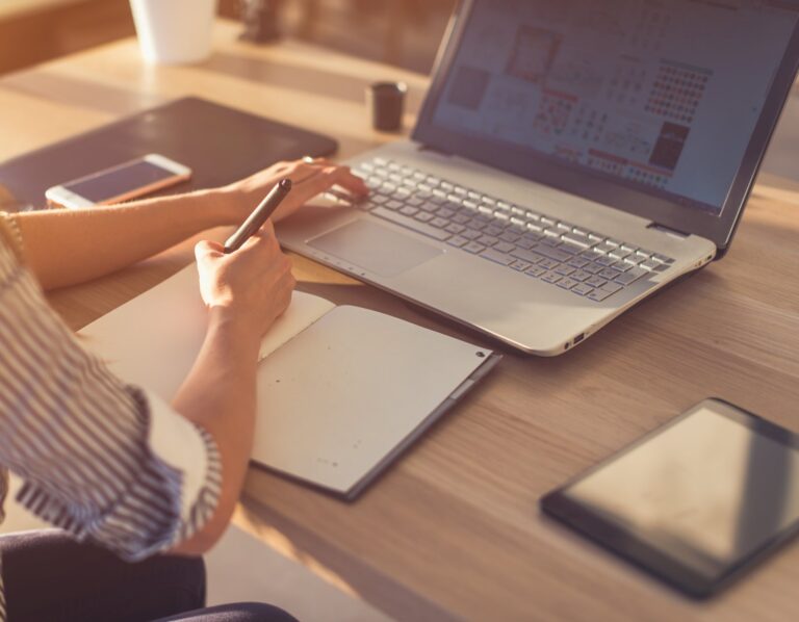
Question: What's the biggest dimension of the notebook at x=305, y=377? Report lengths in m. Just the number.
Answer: 0.28

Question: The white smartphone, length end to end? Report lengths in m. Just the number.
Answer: 0.14

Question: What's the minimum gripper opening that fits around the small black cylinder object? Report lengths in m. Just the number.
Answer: 0.04

